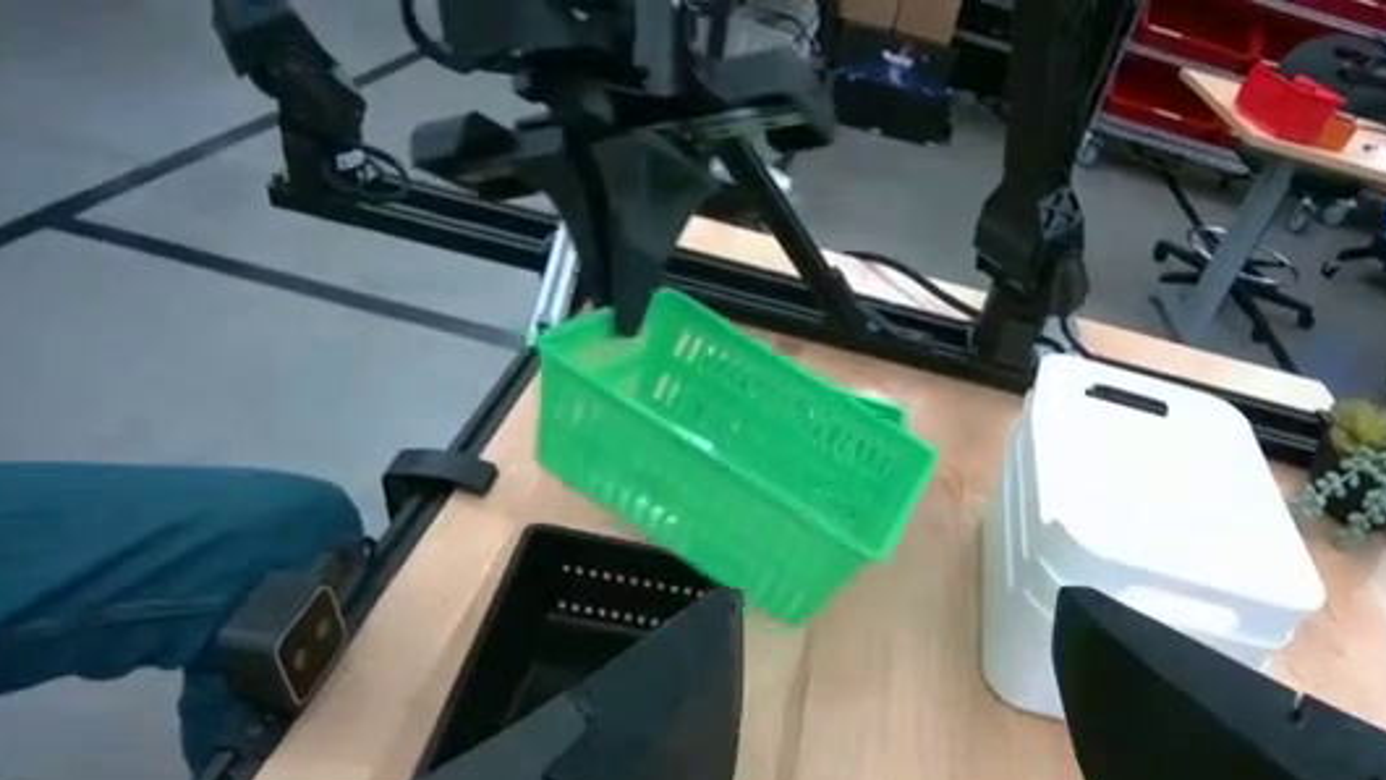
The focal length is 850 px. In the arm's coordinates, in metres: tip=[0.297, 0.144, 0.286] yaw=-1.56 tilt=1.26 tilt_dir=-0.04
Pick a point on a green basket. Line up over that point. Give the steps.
Green basket: at (736, 417)
Where the gripper would land: below the picture
Gap right in the picture ≈ -0.024 m
Gap up in the picture ≈ 0.345 m
Picture right, in the arm's axes = (cos(yaw), sin(yaw)) = (cos(-1.56), sin(-1.56)) = (0.011, -1.000)
Picture up, in the arm's axes = (-sin(yaw), cos(yaw)) = (1.000, 0.011)
Move = gap right · picture right + gap up · picture up = -0.024 · (0.011, -1.000) + 0.345 · (1.000, 0.011) = (0.345, 0.028) m
Goal = tip + move = (0.297, 0.144) + (0.345, 0.028) = (0.642, 0.172) m
Distance to move = √(0.345² + 0.028²) = 0.346 m
Lined up before the move (within 0.02 m)? 0.346 ≥ 0.02, so no
